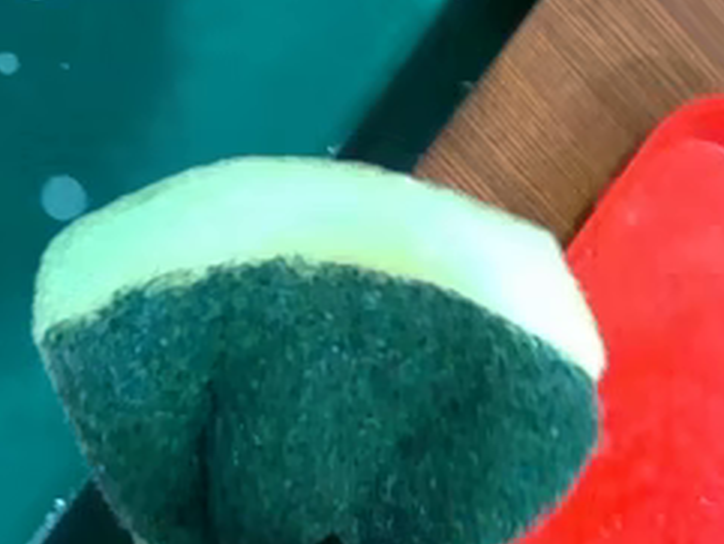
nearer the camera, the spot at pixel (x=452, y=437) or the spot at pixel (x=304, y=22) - The spot at pixel (x=452, y=437).
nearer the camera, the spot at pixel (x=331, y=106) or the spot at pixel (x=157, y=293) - The spot at pixel (x=157, y=293).
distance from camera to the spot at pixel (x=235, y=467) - 3 inches.
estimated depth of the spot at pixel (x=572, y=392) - 3 inches.
